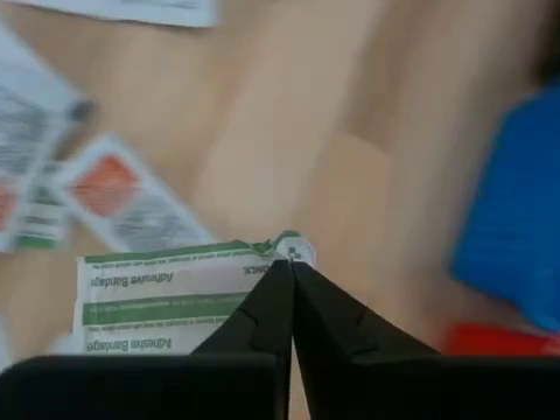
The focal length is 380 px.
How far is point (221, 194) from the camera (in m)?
0.162
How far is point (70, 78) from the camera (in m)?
0.146
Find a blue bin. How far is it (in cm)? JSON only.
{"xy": [540, 256], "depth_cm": 13.2}
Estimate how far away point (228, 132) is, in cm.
16.2
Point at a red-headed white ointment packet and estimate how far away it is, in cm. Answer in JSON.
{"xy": [110, 190], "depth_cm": 15.1}
